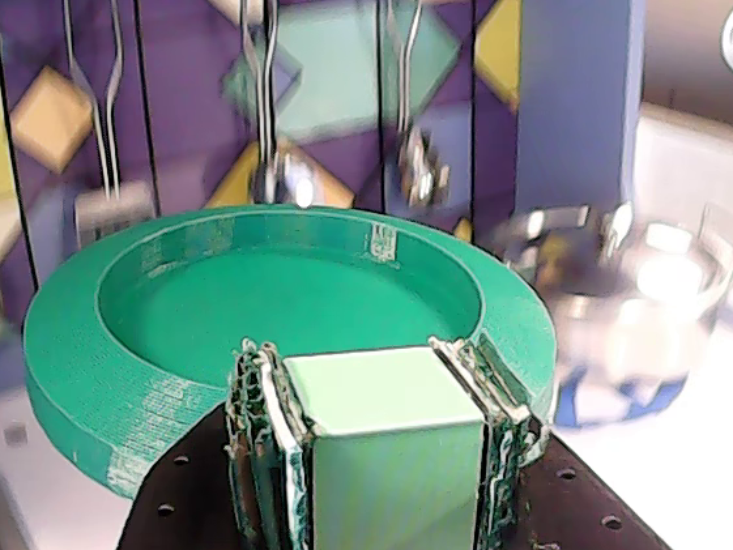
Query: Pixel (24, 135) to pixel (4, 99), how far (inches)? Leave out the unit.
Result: 0.6
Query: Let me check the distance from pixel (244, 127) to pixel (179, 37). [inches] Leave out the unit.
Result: 1.9
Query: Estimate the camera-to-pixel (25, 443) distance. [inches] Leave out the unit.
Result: 12.8
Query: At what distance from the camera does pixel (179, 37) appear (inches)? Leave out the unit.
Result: 13.4
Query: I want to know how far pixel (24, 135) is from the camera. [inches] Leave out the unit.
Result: 12.5
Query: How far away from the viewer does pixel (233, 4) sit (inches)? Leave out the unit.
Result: 13.6
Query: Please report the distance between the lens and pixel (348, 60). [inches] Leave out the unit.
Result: 15.1
